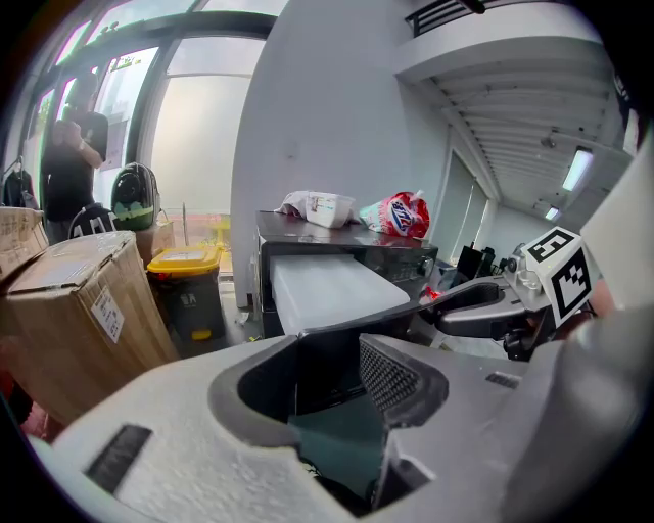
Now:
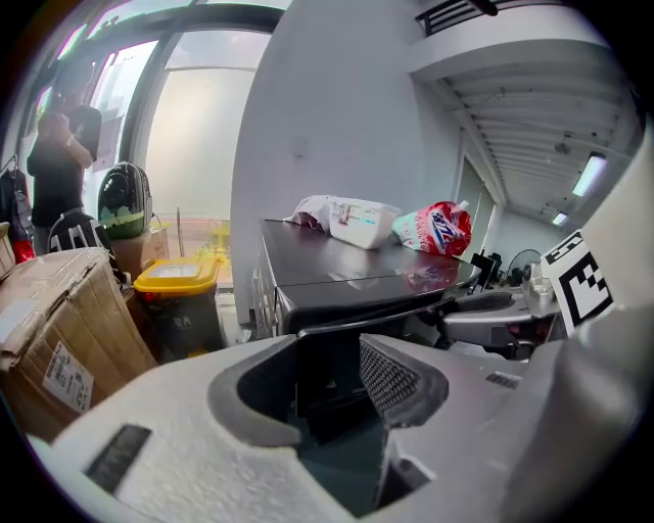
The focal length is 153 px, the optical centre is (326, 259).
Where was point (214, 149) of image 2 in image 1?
[214, 151]
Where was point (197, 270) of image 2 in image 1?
[203, 255]
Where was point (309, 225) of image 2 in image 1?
[293, 214]
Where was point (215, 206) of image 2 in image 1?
[216, 202]
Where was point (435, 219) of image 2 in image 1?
[395, 206]
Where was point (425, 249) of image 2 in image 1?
[385, 231]
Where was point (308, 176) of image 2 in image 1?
[298, 174]
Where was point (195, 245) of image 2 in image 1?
[198, 239]
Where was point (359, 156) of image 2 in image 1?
[344, 155]
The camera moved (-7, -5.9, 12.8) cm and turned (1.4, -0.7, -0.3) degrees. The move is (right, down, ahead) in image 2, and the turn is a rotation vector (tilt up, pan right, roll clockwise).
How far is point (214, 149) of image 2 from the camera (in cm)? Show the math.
Match in image 1: (214, 151)
Lens distortion: too large to triangulate
Depth by eye ~ 78.8 cm
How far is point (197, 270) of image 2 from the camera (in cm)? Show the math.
Match in image 1: (203, 255)
Lens distortion: too large to triangulate
Depth by eye ~ 58.0 cm
